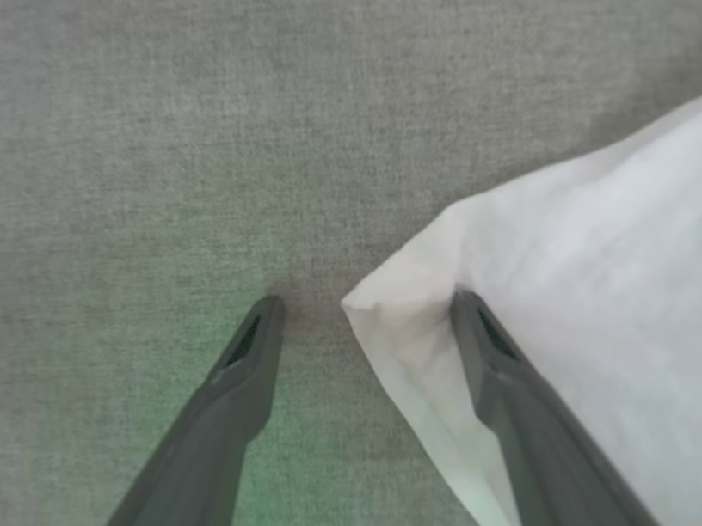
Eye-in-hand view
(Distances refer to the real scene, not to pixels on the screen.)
Q1. Next, the distance between point [172, 119] and point [617, 128].
A1. 10.5cm

Q2. Next, the distance between point [123, 316] and point [18, 226].
A2. 3.6cm

Q3. Next, the distance between point [50, 449] and point [95, 147].
A3. 7.8cm

Q4. Distance of point [123, 316] from the lens?
A4. 10.6cm

Q5. Point [18, 226] is how far from the camera?
A5. 10.8cm

Q6. Along the viewing direction, how far away is point [172, 119]?
A6. 10.2cm

Q7. is point [617, 128] behind point [183, 454] depth-wise
A7. yes

